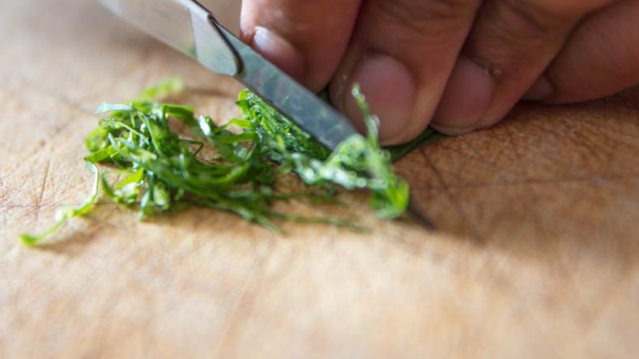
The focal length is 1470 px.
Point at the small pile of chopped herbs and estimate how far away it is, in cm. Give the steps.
Location: (232, 162)
Edge pixels: (86, 158), (436, 136)
Span in pixels = √((436 − 86)² + (158 − 136)²) = 351 px
True span ≈ 5.6 cm
Distance from the camera = focal length × true span ÷ span in pixels = 1470 × 5.6 ÷ 351 = 23.5 cm
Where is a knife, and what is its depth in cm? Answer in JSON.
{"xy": [164, 6], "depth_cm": 24.9}
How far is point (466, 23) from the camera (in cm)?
22.9
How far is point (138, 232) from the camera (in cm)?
22.8
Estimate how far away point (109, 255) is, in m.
0.22
